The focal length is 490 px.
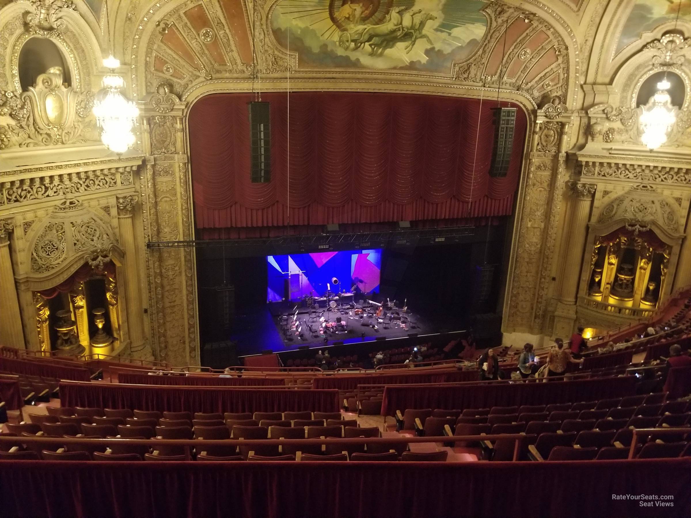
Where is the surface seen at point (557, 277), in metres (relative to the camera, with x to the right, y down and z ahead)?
(6.68, 0.58, 15.53)

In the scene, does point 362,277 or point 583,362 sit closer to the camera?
point 583,362

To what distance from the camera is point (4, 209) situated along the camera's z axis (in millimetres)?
9117

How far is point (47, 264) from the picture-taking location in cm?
1001

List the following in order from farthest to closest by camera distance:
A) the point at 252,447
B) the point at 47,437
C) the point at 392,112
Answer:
the point at 392,112 > the point at 252,447 > the point at 47,437

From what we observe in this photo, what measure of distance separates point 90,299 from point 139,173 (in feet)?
10.8

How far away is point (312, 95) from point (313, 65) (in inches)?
29.1

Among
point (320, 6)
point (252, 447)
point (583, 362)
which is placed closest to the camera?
point (252, 447)

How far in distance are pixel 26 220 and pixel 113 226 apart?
2.01 metres

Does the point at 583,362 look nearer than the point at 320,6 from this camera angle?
Yes

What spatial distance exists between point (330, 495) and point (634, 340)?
934 centimetres

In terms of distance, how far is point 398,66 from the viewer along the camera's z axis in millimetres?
13406

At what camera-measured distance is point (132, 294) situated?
12.0 m

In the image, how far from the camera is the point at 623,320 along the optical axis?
14.4 m

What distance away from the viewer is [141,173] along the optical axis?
11.8 meters

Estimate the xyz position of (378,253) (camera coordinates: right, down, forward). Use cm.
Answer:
(119, -20, 1761)

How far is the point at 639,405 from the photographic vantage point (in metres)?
6.42

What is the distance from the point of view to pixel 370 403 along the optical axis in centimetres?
761

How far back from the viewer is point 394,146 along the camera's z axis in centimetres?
1414

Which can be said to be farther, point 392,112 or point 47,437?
point 392,112

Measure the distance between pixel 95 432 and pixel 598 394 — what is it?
6978 mm

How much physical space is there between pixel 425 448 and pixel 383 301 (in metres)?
11.6

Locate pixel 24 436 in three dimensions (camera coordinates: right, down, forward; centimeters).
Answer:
(-288, 159, 441)
